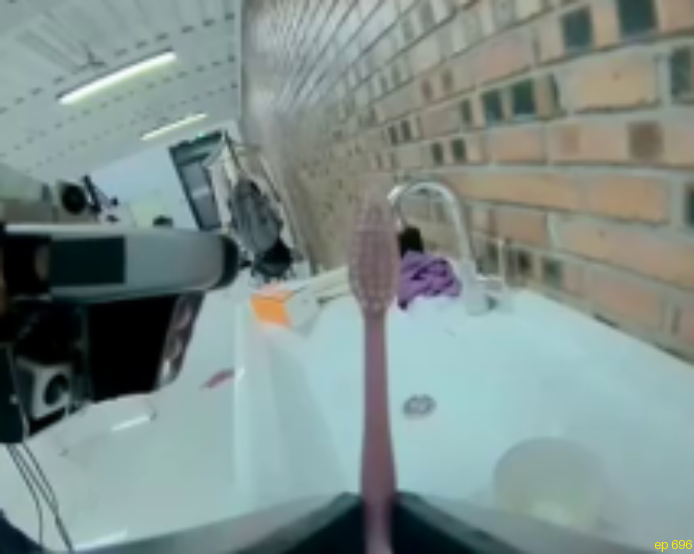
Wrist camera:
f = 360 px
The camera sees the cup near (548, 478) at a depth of 0.22 metres.
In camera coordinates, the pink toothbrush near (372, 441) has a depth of 0.11 metres.
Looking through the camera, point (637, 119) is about 0.29 metres away.
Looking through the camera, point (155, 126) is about 5.38 metres away.
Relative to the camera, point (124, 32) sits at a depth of 3.04 metres.
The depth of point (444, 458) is 0.36 metres.
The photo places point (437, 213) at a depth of 0.79 metres.
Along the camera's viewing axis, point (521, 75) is 0.42 metres out.
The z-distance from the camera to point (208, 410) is 2.06 metres.
